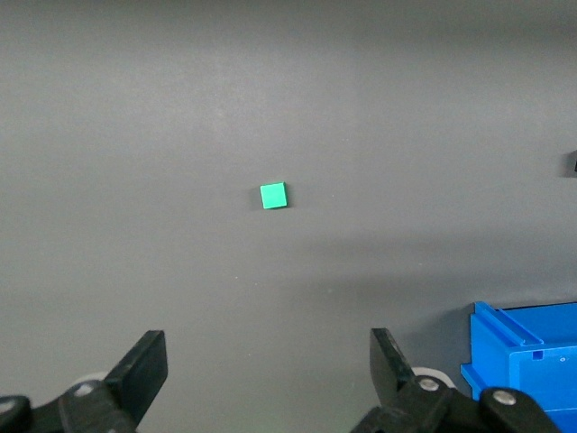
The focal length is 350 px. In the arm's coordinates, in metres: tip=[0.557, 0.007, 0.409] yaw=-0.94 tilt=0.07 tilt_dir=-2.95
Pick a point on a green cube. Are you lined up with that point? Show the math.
Green cube: at (273, 194)
Going straight down, the gripper lands at: (292, 220)
Offset right in the picture: about -0.027 m
Offset up in the picture: about 0.046 m
Picture right, in the arm's axes = (cos(yaw), sin(yaw)) = (cos(-0.94), sin(-0.94)) = (0.590, -0.808)
Picture up, in the arm's axes = (-sin(yaw), cos(yaw)) = (0.808, 0.590)
Move = offset right * picture right + offset up * picture up = -0.027 * (0.590, -0.808) + 0.046 * (0.808, 0.590) = (0.021, 0.049) m
New position = tip + move = (0.557, 0.007) + (0.021, 0.049) = (0.578, 0.056) m
Distance to move = sqrt(0.021^2 + 0.049^2) = 0.053 m
Lined up (within 0.02 m)? 0.053 >= 0.02, so no
